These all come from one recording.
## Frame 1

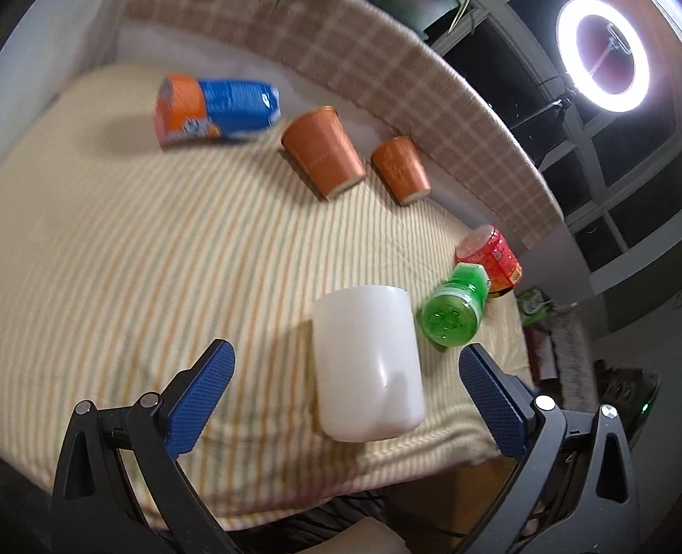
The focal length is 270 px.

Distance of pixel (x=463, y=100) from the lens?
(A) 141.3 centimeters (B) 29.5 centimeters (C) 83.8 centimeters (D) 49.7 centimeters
B
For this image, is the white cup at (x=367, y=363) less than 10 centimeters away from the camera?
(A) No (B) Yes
A
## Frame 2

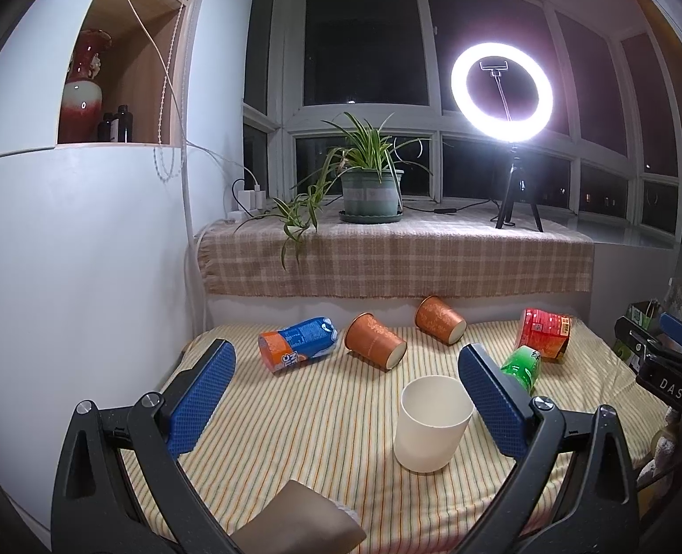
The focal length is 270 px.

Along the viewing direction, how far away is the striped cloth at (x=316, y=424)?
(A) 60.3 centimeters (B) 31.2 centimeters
B
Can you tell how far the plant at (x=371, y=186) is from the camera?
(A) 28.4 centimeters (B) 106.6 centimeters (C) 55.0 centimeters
C
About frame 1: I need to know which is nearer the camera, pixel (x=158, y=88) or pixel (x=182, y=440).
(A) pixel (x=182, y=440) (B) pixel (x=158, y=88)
A
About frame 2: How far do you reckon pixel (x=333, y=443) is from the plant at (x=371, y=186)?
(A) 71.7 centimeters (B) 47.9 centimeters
B
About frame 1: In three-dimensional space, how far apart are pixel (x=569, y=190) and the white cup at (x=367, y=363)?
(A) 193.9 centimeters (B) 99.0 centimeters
A
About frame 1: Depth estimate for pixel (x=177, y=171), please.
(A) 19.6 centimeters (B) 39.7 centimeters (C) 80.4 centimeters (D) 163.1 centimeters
A
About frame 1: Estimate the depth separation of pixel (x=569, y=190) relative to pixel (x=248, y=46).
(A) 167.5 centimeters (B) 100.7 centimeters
B
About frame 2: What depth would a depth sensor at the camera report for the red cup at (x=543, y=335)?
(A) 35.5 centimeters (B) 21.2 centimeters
A
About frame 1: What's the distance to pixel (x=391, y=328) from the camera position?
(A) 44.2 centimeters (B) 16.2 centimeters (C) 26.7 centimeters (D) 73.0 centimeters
B
